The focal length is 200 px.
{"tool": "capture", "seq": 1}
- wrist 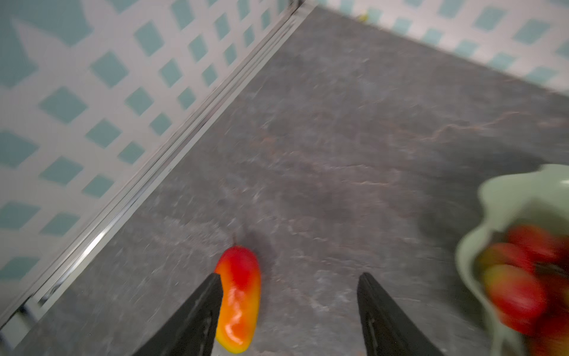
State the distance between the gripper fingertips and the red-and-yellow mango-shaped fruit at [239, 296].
0.108 m
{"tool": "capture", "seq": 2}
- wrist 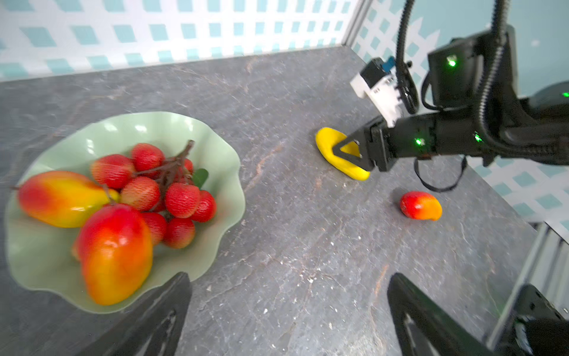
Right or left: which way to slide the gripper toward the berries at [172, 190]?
Left
